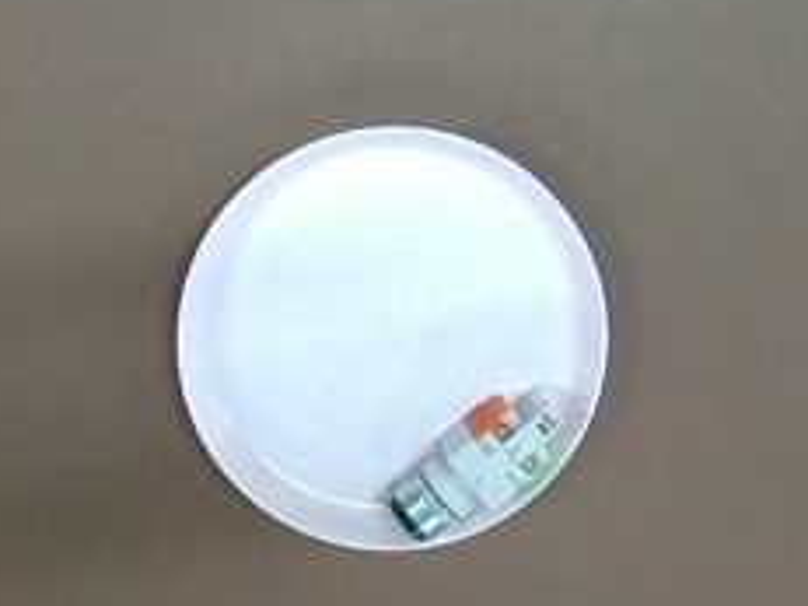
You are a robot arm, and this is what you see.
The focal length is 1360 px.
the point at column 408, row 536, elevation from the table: 1.7 centimeters
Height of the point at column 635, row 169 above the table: 0.0 centimeters
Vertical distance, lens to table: 58.8 centimeters
